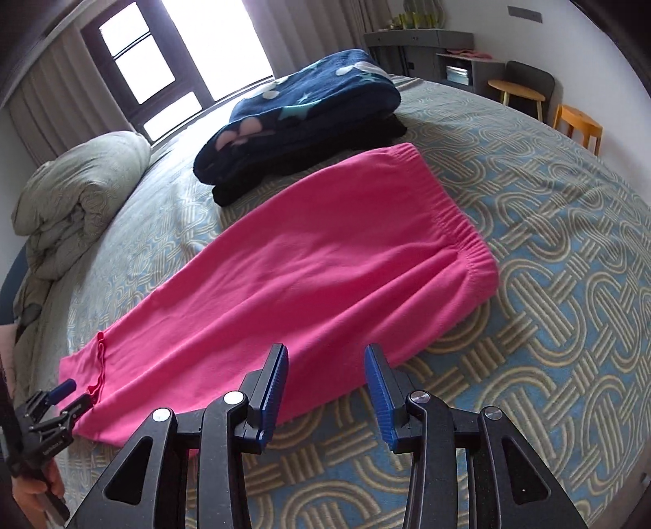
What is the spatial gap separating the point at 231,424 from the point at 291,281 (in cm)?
11.9

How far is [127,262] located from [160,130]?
195.8cm

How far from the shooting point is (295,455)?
12.4 centimetres

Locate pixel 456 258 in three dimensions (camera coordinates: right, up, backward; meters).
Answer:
(0.082, 0.017, -0.144)

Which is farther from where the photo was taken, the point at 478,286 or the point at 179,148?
the point at 179,148

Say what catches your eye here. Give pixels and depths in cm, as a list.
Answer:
- folded navy blanket (301, 110): 22.5 cm
- elastic waistband (452, 212): 15.3 cm

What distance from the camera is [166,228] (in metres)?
0.340

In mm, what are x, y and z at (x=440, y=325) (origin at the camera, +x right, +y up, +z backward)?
(63, -22, -130)

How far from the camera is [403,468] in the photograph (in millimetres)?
104

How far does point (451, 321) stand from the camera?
129 millimetres

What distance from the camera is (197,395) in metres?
0.160

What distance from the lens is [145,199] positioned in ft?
1.630

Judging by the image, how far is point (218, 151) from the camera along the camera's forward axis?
0.248 meters

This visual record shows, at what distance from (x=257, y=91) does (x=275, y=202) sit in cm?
28.8

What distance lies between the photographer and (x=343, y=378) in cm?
13.7

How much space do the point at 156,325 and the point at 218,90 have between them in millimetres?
2150

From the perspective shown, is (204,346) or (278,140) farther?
(278,140)
